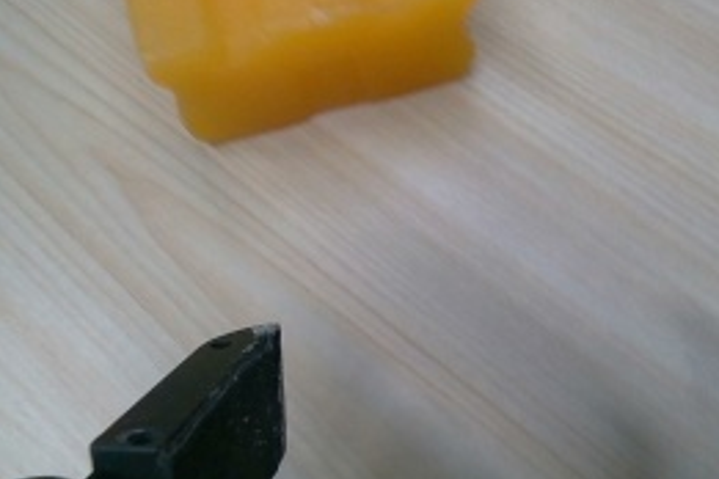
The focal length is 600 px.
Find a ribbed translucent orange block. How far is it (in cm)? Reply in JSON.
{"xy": [268, 53], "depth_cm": 12.0}
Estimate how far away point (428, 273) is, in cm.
13.5
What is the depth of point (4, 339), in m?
0.134
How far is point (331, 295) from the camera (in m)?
0.134
